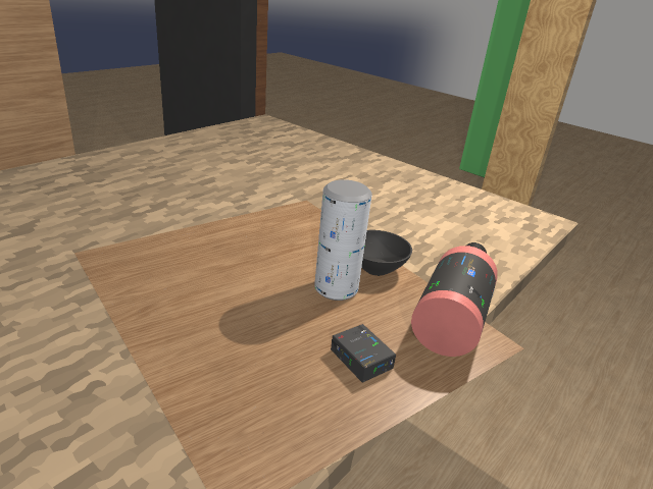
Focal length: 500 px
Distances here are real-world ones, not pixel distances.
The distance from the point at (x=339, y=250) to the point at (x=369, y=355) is 124 mm.
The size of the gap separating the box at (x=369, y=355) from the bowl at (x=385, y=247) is 102 mm.
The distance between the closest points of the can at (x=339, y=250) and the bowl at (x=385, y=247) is 7 mm.
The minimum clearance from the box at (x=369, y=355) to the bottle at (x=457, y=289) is 40 mm.
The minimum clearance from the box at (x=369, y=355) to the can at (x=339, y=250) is 64 mm.
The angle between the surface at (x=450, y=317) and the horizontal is 90 deg.
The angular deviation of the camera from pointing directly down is 60 deg.
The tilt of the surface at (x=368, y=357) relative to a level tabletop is 0 deg.
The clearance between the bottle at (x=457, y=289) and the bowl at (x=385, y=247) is 35 mm.
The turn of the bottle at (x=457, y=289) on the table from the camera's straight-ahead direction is 21 deg.
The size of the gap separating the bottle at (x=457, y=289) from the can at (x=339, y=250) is 77 mm.
